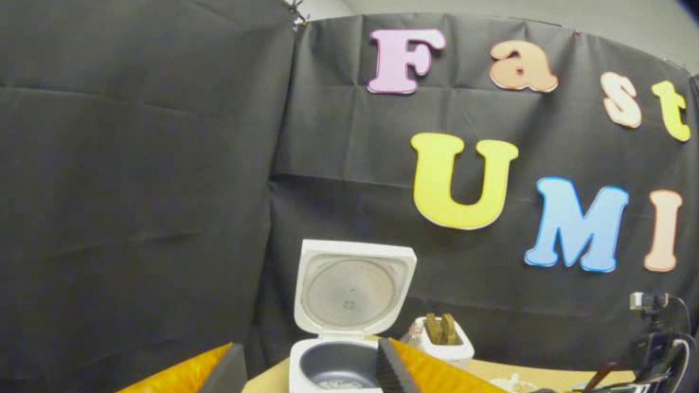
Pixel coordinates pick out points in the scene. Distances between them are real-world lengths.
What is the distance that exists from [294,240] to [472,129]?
872 millimetres

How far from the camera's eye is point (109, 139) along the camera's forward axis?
59.5cm

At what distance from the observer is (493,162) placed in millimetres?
986

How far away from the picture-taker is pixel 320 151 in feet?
4.091

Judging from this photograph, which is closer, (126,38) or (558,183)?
(126,38)

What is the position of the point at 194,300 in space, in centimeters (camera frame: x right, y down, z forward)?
(-54.1, 42.0, 90.7)

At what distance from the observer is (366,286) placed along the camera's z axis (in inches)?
27.45

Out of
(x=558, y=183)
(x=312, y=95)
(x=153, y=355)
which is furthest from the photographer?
(x=312, y=95)

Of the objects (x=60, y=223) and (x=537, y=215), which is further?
(x=537, y=215)

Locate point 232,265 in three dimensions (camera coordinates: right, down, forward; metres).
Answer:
(-0.452, 0.306, 1.083)

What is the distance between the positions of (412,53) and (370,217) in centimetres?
80.8

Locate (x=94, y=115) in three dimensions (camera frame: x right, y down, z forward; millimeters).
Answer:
(-635, -250, 536)

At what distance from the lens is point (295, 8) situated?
4.309 feet

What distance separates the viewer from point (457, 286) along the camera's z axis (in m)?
0.995

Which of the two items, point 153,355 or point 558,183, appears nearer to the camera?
point 153,355

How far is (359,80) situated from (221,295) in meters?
1.158

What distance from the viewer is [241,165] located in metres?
1.100

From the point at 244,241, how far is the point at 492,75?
1.246 m

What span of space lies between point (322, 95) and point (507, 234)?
3.273ft

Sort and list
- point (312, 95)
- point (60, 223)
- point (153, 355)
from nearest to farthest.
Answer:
point (60, 223) → point (153, 355) → point (312, 95)

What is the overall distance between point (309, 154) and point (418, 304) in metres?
0.814

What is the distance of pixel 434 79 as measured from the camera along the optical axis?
110.3cm

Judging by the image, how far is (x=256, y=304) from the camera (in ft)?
4.159
